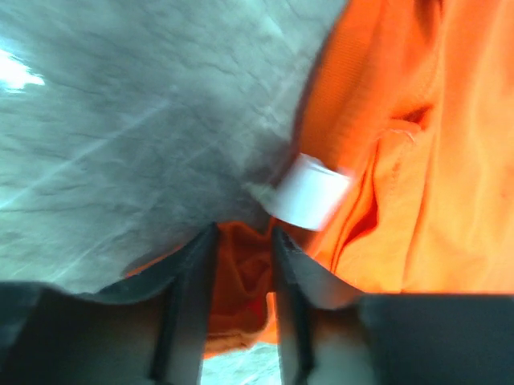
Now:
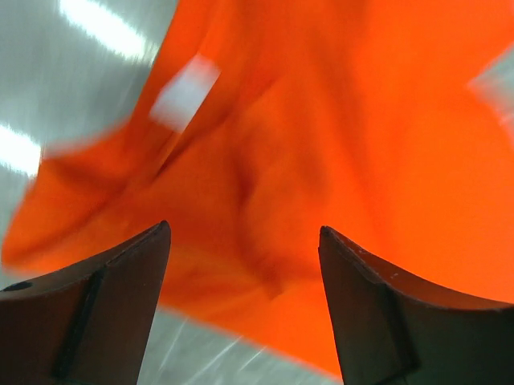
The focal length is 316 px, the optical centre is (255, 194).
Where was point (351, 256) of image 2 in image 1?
on the gripper
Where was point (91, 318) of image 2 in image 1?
on the gripper
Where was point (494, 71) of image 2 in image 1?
out of view
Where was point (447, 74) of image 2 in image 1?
out of view
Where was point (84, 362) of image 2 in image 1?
on the gripper
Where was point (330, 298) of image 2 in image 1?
on the gripper
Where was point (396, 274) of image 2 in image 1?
on the gripper
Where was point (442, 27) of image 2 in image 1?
out of view
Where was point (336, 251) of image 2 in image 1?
on the gripper
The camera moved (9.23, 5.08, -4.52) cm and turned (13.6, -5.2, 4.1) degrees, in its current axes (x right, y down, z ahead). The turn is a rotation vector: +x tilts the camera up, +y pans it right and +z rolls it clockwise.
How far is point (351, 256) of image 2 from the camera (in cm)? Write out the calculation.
In image 1: it moves with the camera, so can't triangulate
Estimated depth ≈ 10.4 cm
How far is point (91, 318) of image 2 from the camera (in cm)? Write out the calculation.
In image 1: it moves with the camera, so can't triangulate
Estimated depth ≈ 8.1 cm
